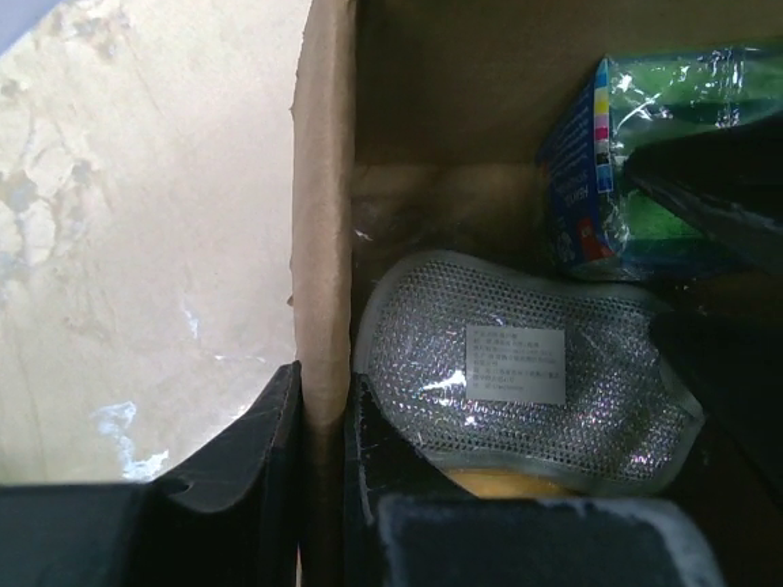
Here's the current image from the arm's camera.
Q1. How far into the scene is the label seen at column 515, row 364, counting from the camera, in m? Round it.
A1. 0.21 metres

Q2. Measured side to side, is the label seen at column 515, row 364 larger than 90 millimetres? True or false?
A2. false

